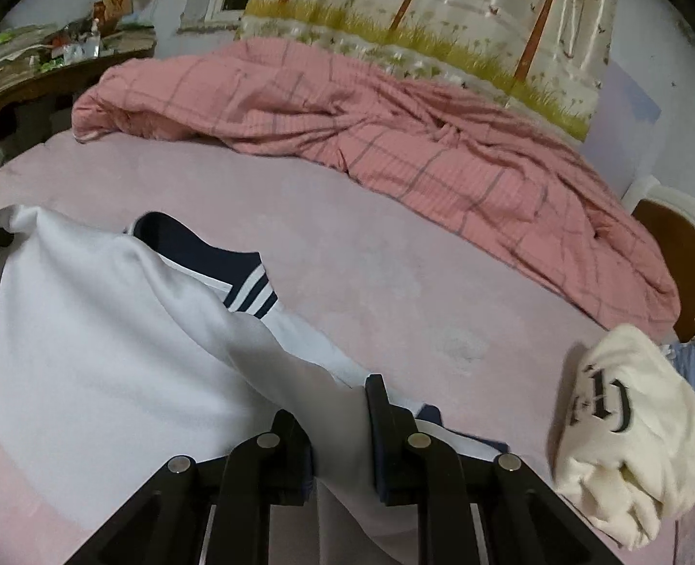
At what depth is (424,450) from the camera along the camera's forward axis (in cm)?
6.9

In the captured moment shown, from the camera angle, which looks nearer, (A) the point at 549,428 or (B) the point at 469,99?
(A) the point at 549,428

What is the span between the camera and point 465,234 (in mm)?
466

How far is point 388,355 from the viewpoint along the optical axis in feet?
0.85

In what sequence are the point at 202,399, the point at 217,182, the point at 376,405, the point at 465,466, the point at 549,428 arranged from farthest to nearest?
1. the point at 217,182
2. the point at 549,428
3. the point at 202,399
4. the point at 376,405
5. the point at 465,466

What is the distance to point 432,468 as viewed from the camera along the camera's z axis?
6.1cm

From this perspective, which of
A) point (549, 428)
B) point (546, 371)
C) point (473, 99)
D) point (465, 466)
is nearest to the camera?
point (465, 466)

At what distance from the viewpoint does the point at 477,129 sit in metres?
0.58

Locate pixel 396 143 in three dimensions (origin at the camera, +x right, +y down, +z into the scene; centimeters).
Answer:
(9.0, -25.6, 50.1)

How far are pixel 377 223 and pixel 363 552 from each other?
1.280ft

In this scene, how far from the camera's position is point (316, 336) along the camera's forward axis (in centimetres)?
22.9

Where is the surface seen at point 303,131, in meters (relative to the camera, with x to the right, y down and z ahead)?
(-0.081, -0.284, 0.503)

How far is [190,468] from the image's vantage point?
0.06 metres

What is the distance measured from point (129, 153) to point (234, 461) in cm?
60.8

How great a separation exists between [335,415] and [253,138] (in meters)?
0.54

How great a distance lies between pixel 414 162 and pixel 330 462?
0.50m

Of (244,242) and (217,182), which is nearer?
(244,242)

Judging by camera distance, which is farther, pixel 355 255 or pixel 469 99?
pixel 469 99

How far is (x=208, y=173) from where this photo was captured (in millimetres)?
413

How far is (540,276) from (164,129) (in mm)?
784

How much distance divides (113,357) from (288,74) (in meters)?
0.56

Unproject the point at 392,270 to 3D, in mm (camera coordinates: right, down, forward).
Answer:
(54, -15, 353)

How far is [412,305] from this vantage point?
31.8 cm
